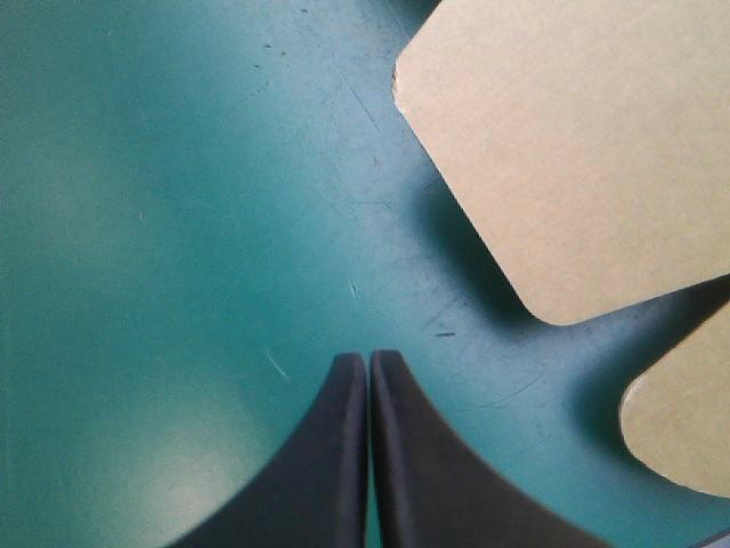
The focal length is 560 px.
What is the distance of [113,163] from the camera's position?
0.31m

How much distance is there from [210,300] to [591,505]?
0.657 feet

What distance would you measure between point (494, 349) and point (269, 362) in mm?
109

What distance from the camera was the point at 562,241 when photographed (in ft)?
0.64

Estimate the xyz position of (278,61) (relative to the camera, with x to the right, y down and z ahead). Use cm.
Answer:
(-4.5, -10.2, 31.2)

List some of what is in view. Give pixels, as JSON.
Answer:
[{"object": "brown box", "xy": [570, 150]}]

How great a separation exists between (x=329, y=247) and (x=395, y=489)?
0.22 m

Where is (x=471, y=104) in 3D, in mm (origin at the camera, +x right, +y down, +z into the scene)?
(38, -48, 192)

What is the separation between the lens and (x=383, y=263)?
0.924ft

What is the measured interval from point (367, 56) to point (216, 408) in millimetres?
199

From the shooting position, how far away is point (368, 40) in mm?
310

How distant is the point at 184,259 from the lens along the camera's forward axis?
0.29 metres

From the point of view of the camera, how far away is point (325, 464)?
7.6cm

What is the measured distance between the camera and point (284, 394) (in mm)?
273

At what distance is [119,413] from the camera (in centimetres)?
27.8
